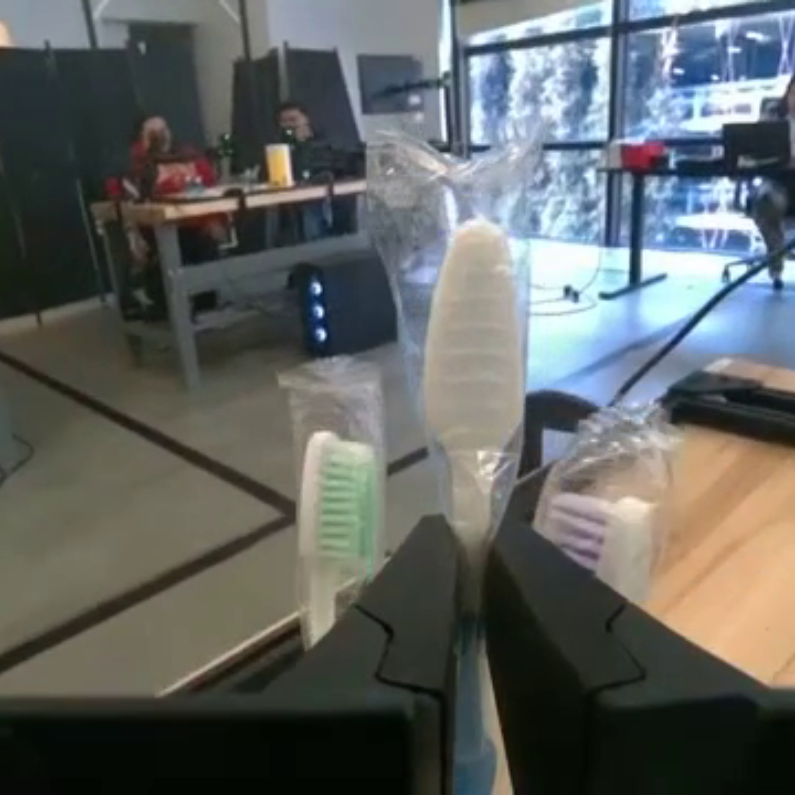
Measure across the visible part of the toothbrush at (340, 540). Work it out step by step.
Physical size ≈ 1.7 cm
Edge pixels: (299, 536), (374, 544)
Apparent size = √((374 − 299)² + (544 − 536)²) = 75 px
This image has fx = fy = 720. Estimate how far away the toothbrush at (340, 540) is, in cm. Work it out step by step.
Distance from the camera = focal length × physical size / apparent size = 720 × 1.7 / 75 = 16.3 cm
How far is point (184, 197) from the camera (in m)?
3.282
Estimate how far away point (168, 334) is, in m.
3.535
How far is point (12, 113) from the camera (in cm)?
425.0
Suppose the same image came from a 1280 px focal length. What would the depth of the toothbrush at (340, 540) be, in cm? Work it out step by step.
Distance from the camera = focal length × physical size / apparent size = 1280 × 1.7 / 75 = 29.0 cm
